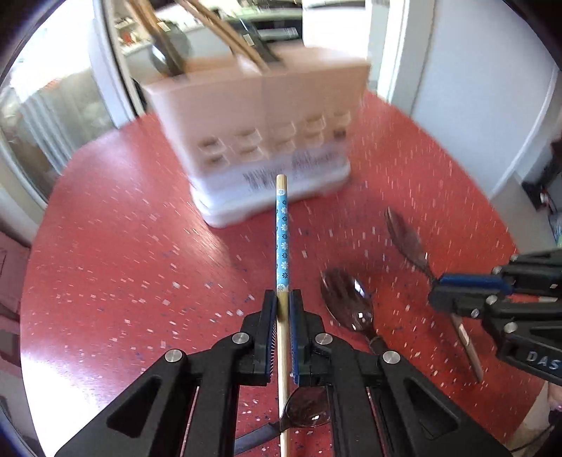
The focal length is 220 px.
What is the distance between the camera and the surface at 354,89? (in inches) 4.6 in.
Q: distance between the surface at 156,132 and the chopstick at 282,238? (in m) 0.363 m.
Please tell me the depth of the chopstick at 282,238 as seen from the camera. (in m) 0.129 m.
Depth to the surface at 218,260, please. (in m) 0.186 m.
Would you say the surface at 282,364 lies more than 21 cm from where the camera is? No.
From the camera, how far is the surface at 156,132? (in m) 0.319 m.
